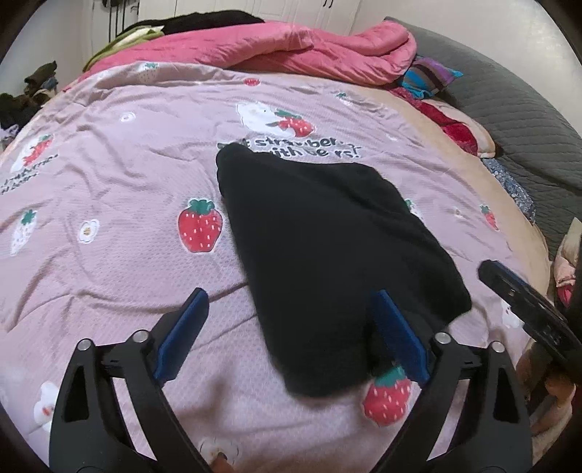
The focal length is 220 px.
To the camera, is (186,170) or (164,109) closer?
(186,170)

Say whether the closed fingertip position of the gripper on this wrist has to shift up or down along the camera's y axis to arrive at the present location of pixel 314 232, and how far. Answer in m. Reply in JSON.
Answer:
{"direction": "up", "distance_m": 0.034}

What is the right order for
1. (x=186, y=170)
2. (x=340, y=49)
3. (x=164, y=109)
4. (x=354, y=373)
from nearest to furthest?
(x=354, y=373) → (x=186, y=170) → (x=164, y=109) → (x=340, y=49)

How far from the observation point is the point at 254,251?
0.180 m

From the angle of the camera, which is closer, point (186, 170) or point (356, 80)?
point (186, 170)

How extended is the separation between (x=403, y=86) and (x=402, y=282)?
4.300 feet

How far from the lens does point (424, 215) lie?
31.4 centimetres

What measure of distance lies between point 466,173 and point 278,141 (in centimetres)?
59.7

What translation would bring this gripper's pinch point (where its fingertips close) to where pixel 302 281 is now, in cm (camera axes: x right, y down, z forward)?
(0.9, 0.0, 2.4)

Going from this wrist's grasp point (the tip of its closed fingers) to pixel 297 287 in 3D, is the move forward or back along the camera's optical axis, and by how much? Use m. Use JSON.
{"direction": "forward", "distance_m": 0.022}

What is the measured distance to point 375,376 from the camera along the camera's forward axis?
147 mm

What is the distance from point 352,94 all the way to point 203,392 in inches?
30.00

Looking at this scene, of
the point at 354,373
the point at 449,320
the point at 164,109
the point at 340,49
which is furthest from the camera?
the point at 340,49

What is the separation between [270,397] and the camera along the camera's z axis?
0.445ft

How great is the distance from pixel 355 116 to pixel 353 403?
1.846 feet

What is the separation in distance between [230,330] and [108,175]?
0.262 m

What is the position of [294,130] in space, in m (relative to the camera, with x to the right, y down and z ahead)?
(0.006, -0.185, 0.379)

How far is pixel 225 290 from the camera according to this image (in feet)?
0.622

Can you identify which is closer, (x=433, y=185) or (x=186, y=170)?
(x=186, y=170)

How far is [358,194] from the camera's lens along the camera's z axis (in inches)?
8.95

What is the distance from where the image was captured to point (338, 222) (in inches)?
7.43

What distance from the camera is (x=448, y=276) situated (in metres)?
0.169

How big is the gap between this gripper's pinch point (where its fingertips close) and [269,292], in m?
0.035

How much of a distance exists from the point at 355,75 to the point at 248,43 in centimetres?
52.7

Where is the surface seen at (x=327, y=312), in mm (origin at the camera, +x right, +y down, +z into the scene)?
(24, 53, 138)

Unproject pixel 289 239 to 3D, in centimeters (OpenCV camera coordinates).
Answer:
(-0.1, 0.6, 17.5)

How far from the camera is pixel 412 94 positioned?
0.925m
